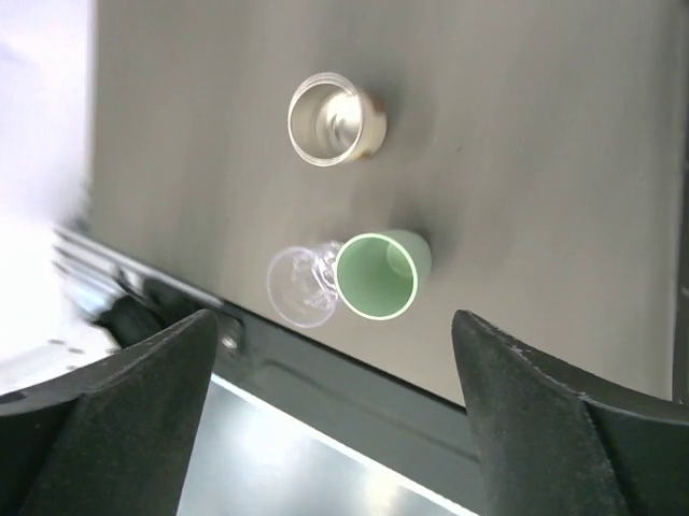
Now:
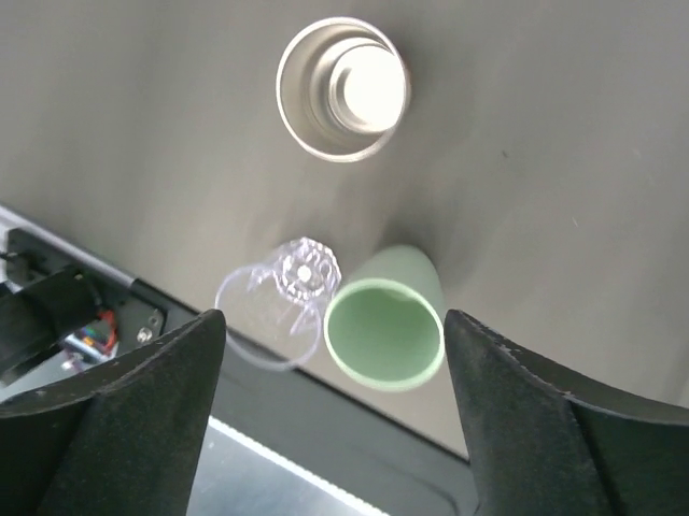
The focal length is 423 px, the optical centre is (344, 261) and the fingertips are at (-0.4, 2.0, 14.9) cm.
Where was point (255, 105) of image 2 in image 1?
[286, 151]
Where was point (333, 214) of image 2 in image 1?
[351, 218]
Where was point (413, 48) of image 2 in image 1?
[383, 87]
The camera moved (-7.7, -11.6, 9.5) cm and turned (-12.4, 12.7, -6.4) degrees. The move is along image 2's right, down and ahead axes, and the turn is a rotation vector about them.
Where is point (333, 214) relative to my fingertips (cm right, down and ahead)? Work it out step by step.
In image 1: (351, 218)
Lens distortion: small
Corrected for the turn = (351, 218) rotated by (12.4, -12.7, 6.4) degrees = (264, 115)
Parallax in y = 115 - 214 = -99 px
Pixels from centre = 115 - 261 = -146 px
Depth = (focal length * move down - pixels from centre * move ahead) / parallax = (423 * (-11.6) - (-146) * 9.5) / (-99) = (-4906.8 - (-1387)) / (-99) = -3519.8 / (-99) = 35.6 cm
Right of the camera = (x - centre x) * depth / focal length = (333 - 344) * 35.6 / 423 = -0.9 cm
Down from the camera = (y - centre y) * depth / focal length = (214 - 261) * 35.6 / 423 = -4.0 cm
From the fingertips = (right, down, depth) - fingertips = (-0.9, -4.0, 35.6) - (-0.4, 2.0, 14.9) = (-0.5, -6.0, 20.7) cm
Between the fingers? no
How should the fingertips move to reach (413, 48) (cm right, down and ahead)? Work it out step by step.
In image 1: (383, 87)
Lens distortion: small
Corrected for the turn = (383, 87) rotated by (12.4, -12.7, 6.4) degrees = (315, -31)
Parallax in x = 315 - 413 = -98 px
Pixels from centre = 315 - 344 = -29 px
Depth = (focal length * move right - pixels from centre * move ahead) / parallax = (423 * (-7.7) - (-29) * 9.5) / (-98) = (-3257.1 - (-275.5)) / (-98) = -2981.6 / (-98) = 30.4 cm
Right of the camera = (x - centre x) * depth / focal length = (413 - 344) * 30.4 / 423 = 5.0 cm
Down from the camera = (y - centre y) * depth / focal length = (48 - 261) * 30.4 / 423 = -15.3 cm
From the fingertips = (right, down, depth) - fingertips = (5.0, -15.3, 30.4) - (-0.4, 2.0, 14.9) = (5.4, -17.3, 15.5) cm
Between the fingers? no
